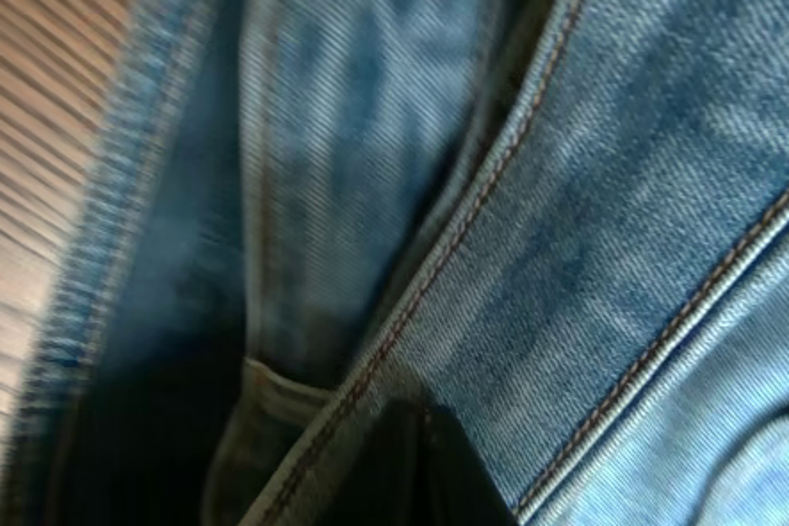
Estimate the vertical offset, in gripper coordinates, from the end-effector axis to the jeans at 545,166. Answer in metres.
The up/down offset of the jeans at 545,166 from the tool axis, in the tool frame, is 0.033 m up.

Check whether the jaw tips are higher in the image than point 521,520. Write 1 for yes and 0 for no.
1.

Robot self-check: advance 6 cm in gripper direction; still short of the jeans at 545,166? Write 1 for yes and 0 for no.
0

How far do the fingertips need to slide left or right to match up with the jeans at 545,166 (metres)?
The side-to-side move that centers the gripper on the jeans at 545,166 is 0.024 m to the right.

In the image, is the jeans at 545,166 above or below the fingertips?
The jeans at 545,166 appears above the fingertips in the image.

